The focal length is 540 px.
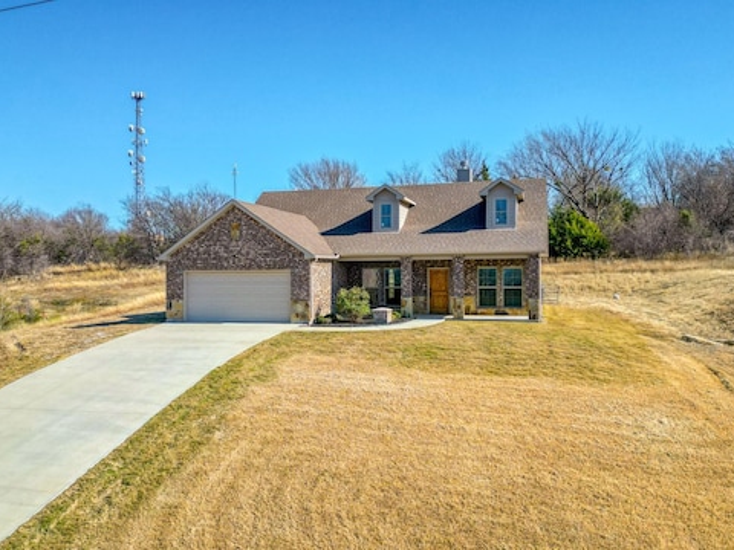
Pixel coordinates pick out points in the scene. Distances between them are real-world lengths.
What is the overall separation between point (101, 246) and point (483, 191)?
4130cm

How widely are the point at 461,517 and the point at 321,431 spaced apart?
10.2 ft

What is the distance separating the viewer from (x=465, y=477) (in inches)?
315

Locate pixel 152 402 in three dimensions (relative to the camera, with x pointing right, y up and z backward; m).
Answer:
(-4.34, -2.58, -10.57)

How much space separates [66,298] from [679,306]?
110ft

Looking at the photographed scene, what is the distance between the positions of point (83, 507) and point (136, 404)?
3498mm

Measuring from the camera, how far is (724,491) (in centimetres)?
795

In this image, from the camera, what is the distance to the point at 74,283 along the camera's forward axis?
3856 cm

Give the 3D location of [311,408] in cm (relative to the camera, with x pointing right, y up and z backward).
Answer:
(-109, -259, -1037)

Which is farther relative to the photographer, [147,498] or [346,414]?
[346,414]

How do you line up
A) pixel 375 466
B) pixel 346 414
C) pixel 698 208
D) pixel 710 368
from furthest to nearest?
pixel 698 208 > pixel 710 368 > pixel 346 414 > pixel 375 466

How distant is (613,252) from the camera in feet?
135

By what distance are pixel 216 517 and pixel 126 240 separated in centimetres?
4773

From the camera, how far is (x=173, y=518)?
22.6ft

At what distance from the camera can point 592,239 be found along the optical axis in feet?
128

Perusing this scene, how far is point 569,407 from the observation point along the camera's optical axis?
1092 cm

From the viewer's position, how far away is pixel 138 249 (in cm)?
4999

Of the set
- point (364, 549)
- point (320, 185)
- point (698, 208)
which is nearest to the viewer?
point (364, 549)

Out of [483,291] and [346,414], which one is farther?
[483,291]

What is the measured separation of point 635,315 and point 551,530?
20.1 metres

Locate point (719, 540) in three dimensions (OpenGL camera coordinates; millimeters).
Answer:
(4213, -3186, -6779)

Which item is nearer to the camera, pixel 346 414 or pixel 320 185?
pixel 346 414

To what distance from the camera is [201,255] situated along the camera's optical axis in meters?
19.7
